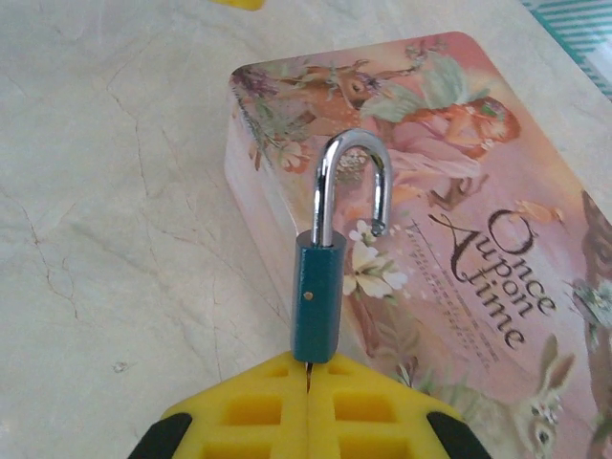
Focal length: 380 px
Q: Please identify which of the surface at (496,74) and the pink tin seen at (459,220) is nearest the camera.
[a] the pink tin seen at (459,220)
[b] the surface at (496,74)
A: a
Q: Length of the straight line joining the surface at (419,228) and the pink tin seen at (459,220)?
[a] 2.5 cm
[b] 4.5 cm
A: a
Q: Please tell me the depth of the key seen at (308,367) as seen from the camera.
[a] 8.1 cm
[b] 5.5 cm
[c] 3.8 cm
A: a
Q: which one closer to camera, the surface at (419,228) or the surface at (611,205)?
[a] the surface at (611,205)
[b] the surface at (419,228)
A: b
